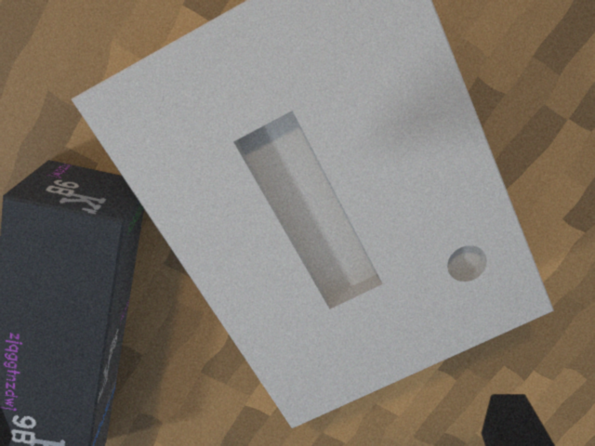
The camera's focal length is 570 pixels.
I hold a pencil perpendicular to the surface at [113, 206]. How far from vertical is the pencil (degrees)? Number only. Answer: 90
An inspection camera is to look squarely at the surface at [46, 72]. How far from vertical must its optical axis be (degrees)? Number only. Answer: 0
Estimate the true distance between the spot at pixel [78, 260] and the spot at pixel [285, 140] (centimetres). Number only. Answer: 8
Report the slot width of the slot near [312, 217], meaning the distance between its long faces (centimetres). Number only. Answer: 2
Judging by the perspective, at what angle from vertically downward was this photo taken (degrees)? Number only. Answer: 22
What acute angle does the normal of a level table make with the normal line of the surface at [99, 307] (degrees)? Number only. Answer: 0
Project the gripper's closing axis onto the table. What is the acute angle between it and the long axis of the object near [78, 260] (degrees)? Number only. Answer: 76
